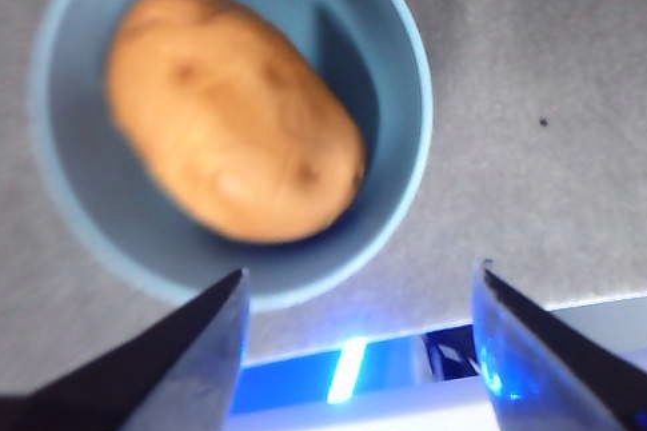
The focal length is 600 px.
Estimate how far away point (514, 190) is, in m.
0.232
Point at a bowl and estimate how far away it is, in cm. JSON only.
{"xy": [340, 30], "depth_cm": 21.9}
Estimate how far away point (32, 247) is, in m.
0.256
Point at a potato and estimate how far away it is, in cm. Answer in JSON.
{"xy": [235, 132], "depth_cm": 17.6}
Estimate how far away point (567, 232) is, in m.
0.232
